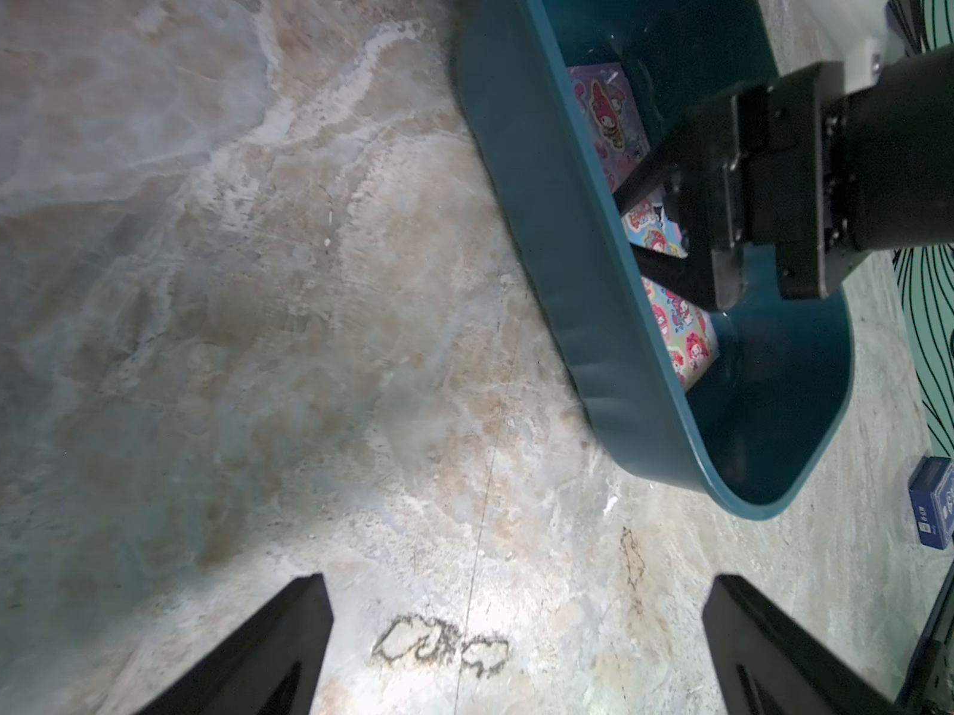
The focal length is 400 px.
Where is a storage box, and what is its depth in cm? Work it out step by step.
Location: (937, 502)
Edges: (930, 457), (941, 549)
Size in the image = sqrt((941 - 930)^2 + (549 - 457)^2) = 93 px
Real size ≈ 10.1 cm
Depth = focal length * real size / size in the image = 400 * 10.1 / 93 = 43.4 cm
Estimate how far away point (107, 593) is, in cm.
10.5
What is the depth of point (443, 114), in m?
0.174
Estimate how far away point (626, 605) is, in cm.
20.3
